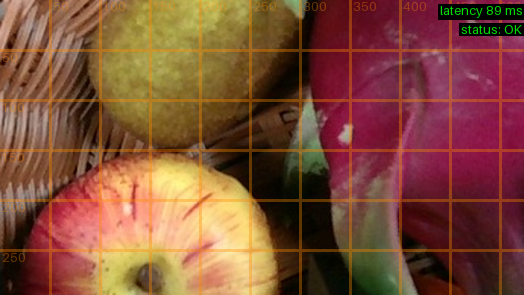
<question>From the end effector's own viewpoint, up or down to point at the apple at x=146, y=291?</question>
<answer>up</answer>
